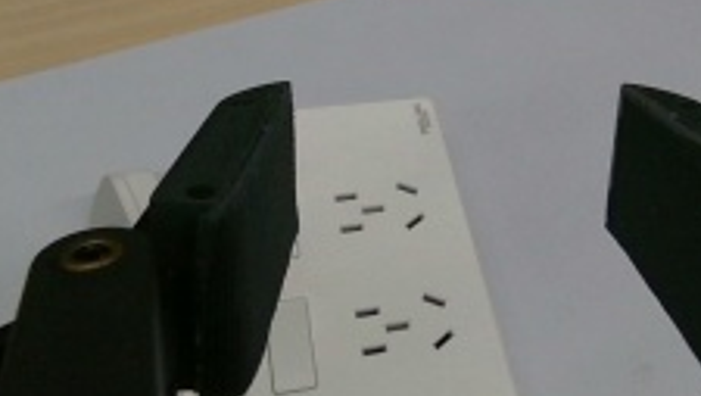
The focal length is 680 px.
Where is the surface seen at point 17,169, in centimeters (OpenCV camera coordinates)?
(-13.0, -1.2, 27.7)

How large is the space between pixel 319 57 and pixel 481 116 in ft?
0.26

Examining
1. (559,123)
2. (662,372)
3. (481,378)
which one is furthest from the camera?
(559,123)

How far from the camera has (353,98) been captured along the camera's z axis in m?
0.30

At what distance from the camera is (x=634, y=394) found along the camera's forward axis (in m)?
0.24

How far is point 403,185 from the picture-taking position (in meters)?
0.26

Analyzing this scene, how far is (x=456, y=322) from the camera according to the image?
0.23 metres

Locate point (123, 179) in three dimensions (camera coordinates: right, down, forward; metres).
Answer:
(-0.077, -0.007, 0.238)

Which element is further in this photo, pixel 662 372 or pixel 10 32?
pixel 10 32

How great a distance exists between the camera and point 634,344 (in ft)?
0.83

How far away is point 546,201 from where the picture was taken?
0.925ft

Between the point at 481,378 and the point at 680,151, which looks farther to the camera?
the point at 481,378

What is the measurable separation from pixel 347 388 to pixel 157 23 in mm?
215

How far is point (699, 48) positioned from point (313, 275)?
23.8 cm

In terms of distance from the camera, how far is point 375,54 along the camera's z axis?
31.7cm

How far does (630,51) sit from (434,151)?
137mm

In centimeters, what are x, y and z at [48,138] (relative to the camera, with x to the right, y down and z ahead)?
(-12.2, -2.5, 28.5)

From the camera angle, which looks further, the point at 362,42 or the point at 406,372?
the point at 362,42

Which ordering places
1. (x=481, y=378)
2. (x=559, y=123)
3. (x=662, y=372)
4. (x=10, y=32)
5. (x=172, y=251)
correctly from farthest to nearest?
1. (x=10, y=32)
2. (x=559, y=123)
3. (x=662, y=372)
4. (x=481, y=378)
5. (x=172, y=251)

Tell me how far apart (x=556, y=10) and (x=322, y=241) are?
0.19 m

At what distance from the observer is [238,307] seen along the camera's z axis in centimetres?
8.0

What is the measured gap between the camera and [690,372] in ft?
0.82

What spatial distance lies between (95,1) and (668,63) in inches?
11.53
